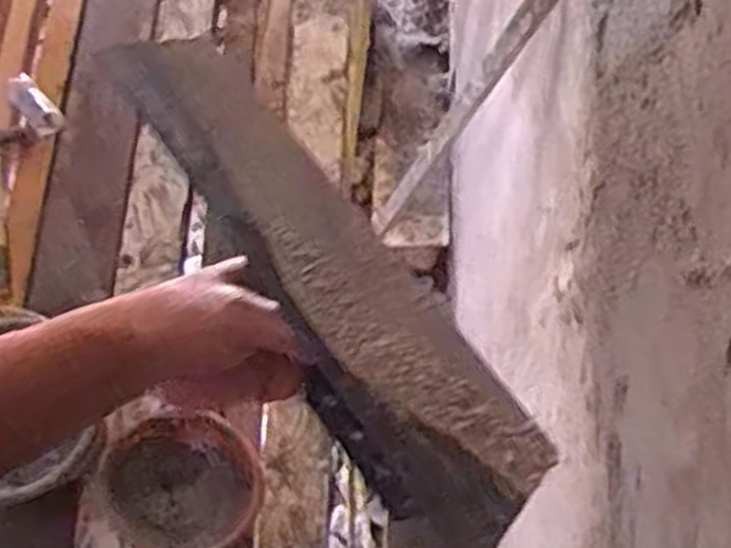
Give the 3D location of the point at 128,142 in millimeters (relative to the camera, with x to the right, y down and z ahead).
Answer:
(-490, -273, 1796)

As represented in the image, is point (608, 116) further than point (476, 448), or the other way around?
point (608, 116)

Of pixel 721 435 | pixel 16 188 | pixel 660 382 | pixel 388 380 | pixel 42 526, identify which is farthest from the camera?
pixel 16 188

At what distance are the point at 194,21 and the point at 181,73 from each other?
0.403ft

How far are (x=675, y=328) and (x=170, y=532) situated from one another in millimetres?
857

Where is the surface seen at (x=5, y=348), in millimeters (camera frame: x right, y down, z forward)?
(-185, 38, 441)

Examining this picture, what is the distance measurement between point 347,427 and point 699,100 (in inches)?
28.83

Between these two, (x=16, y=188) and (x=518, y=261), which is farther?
(x=518, y=261)

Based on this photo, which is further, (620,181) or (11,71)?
(11,71)

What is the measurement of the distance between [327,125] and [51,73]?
59.6 cm

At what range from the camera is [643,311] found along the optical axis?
1.185 metres

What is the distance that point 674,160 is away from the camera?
42.60 inches

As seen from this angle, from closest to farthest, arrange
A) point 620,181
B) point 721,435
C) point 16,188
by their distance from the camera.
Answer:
point 721,435 < point 620,181 < point 16,188

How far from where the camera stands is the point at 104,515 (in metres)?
1.431

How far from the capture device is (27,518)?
4.682 feet

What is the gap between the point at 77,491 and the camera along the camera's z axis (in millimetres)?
1441

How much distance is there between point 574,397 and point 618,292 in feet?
0.930

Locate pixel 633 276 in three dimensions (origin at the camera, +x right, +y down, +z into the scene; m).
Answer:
(0.369, 0.004, 1.215)

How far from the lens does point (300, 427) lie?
5.081 feet

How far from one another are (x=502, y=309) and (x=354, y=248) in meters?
1.822

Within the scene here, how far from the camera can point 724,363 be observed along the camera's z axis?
3.030 feet

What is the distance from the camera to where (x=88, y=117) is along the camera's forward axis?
179.6 cm

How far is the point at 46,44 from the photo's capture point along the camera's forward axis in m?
1.900
